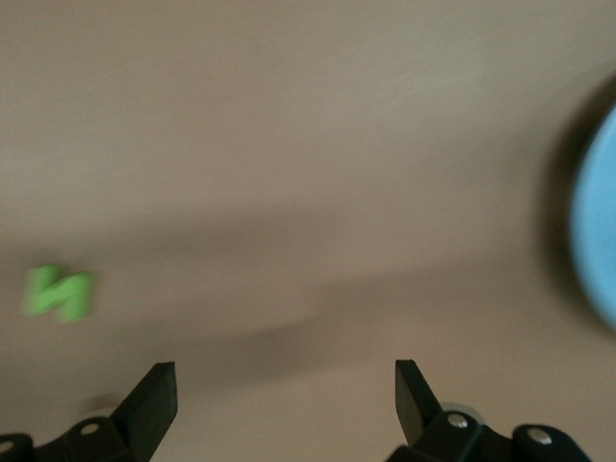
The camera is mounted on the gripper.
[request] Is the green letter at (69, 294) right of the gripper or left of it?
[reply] Left.
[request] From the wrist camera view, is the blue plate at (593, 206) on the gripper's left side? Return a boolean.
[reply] False
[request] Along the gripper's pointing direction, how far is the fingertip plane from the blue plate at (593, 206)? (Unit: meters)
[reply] 0.075 meters.
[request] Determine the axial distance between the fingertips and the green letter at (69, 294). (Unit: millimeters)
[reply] 68 millimeters.
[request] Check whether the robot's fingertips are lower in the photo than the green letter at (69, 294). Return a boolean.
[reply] True.
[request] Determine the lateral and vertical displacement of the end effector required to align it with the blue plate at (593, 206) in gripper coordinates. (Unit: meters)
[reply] Right 0.190 meters / up 0.068 meters.
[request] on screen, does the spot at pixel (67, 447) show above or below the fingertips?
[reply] Below.
